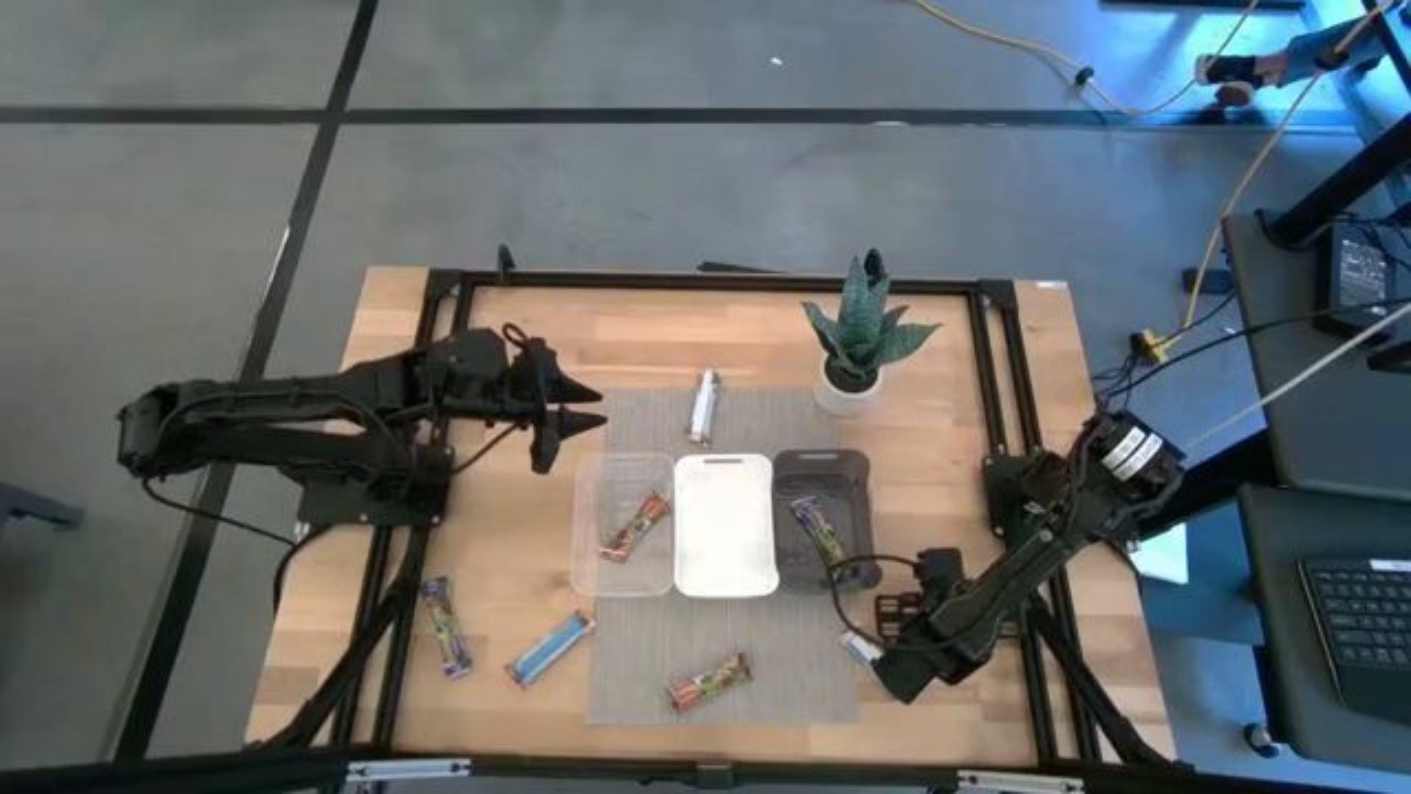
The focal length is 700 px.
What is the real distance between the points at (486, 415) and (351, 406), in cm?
14.2
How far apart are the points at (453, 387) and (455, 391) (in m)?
0.007
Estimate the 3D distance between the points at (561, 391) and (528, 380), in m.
0.100
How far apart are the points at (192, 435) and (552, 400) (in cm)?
38.2
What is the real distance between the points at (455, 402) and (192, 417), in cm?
25.0
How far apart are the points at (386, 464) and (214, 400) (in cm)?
22.3
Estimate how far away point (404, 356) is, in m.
0.787
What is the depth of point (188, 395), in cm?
71.0
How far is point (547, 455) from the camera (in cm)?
79.9
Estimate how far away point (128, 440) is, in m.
0.724
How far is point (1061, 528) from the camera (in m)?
0.657
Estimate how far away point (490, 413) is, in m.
0.821
